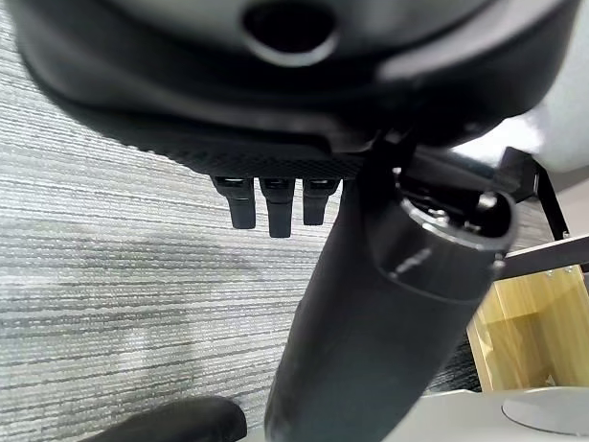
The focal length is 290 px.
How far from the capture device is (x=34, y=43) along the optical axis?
4.3 centimetres

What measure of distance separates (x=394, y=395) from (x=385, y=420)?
0.011 meters

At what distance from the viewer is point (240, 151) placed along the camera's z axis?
0.065 metres

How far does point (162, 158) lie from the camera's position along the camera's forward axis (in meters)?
0.310

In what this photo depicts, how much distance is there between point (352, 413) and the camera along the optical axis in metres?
0.067

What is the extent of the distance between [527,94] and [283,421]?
0.095 metres

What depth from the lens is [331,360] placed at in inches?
2.46

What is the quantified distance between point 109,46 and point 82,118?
1.8 cm

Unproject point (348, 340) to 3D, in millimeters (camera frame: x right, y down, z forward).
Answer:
(11, 25, 59)

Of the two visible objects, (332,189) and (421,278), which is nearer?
(421,278)

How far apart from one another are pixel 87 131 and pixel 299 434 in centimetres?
31.0

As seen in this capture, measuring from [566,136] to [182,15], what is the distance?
2.456 feet

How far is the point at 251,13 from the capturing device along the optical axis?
3.9 centimetres

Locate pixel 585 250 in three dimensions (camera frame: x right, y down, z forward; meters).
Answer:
(0.261, 0.027, 0.246)

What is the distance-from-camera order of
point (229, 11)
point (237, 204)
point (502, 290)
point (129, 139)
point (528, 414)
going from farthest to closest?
point (502, 290) > point (237, 204) > point (528, 414) > point (129, 139) > point (229, 11)

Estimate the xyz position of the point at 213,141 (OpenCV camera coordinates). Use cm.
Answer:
(-1.6, -1.6, 6.0)

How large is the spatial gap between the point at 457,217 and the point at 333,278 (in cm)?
2.7

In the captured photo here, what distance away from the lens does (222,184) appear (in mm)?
128

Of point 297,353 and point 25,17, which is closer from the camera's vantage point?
point 25,17

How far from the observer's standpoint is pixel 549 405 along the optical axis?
108 mm

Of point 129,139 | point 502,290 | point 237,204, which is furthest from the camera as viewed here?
point 502,290

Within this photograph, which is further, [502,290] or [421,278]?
[502,290]

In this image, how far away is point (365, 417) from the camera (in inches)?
2.65
